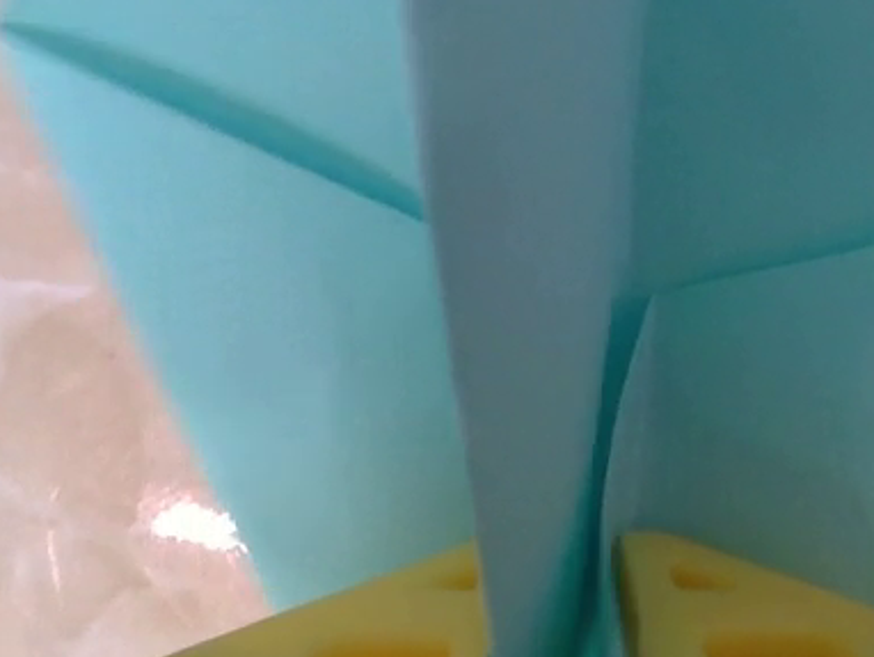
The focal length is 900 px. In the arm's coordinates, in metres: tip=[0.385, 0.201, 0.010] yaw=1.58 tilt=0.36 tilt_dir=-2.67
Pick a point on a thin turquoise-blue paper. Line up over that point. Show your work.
Thin turquoise-blue paper: at (607, 104)
Spot straight below the gripper: (581, 574)
Offset right in the image ≈ 0.003 m
Offset up in the image ≈ 0.049 m
Image right, in the arm's axes = (cos(yaw), sin(yaw)) = (cos(1.58), sin(1.58)) = (-0.009, 1.000)
Image up, in the arm's axes = (-sin(yaw), cos(yaw)) = (-1.000, -0.009)
Move = offset right × image right + offset up × image up = 0.003 × (-0.009, 1.000) + 0.049 × (-1.000, -0.009) = (-0.049, 0.003) m
Target = tip + move = (0.385, 0.201) + (-0.049, 0.003) = (0.336, 0.204) m
Length of the move = √((-0.049)² + 0.003²) = 0.049 m
Lined up before moving (within 0.02 m)? 0.049 ≥ 0.02, so no
